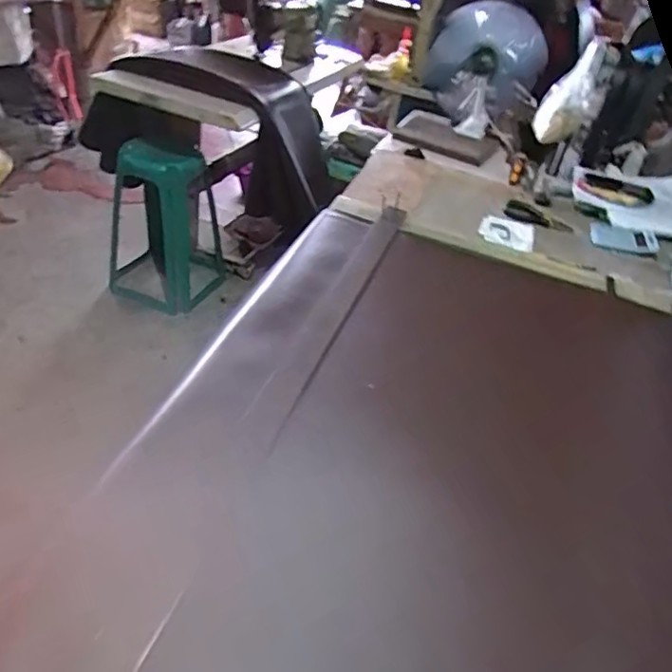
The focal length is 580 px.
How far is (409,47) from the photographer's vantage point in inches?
101.18

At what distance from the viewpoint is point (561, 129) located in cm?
166.6

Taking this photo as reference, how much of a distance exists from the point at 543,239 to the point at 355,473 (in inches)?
31.07

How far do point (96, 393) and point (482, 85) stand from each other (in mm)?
1506

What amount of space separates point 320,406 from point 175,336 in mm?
1367

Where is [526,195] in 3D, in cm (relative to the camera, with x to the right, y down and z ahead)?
(47.8, -35.4, 144.7)

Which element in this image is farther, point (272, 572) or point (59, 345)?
point (59, 345)

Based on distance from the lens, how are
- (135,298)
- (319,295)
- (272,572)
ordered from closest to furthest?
(272,572)
(319,295)
(135,298)

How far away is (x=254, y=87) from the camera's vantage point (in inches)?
80.12

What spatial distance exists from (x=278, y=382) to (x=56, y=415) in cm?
127.8

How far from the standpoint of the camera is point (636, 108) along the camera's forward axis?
1.65m

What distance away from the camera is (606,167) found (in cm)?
164.5

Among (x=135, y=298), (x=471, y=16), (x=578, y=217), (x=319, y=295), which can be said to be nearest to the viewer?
(x=319, y=295)

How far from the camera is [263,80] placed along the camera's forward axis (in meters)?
2.08

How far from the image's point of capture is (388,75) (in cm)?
265.2

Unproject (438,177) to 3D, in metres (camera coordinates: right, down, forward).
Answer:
(0.259, -0.404, 1.463)

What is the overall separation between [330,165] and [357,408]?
1.92 meters

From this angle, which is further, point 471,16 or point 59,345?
point 59,345

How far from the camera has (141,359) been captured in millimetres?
1935

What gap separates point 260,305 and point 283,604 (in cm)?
43.2

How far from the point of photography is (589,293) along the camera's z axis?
1061 millimetres

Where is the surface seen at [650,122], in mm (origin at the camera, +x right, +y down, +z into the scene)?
(907, -614, 1660)

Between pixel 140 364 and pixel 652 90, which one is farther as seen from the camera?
pixel 140 364
